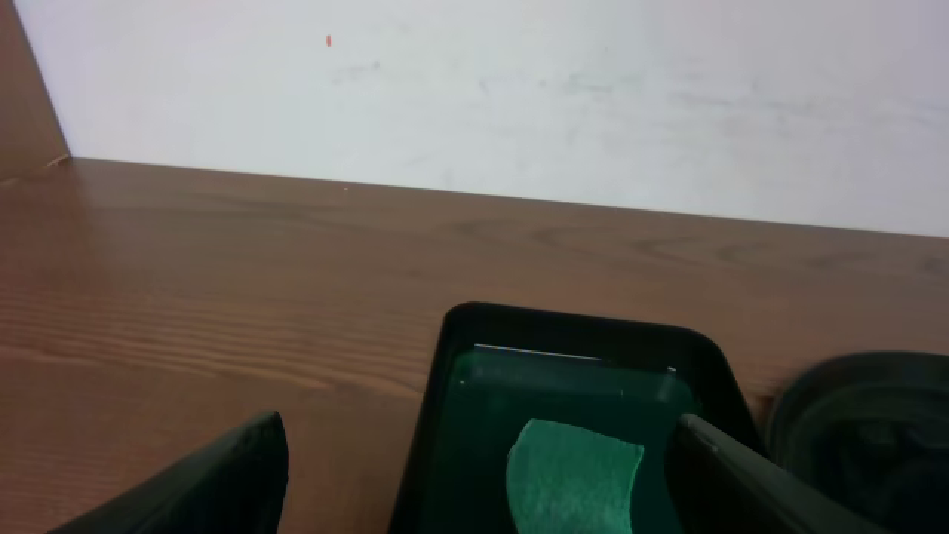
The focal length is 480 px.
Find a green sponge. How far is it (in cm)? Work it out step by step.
Position in the image: (571, 466)
Edges: (506, 473), (630, 492)
Span in the image = sqrt((630 - 506)^2 + (492 - 473)^2) = 125 px
Real span ≈ 6.2 cm
Distance from the camera = focal length * real span / span in the image = 480 * 6.2 / 125 = 23.8 cm
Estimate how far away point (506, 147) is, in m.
0.573
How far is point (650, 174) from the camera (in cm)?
58.0
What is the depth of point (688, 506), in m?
0.086
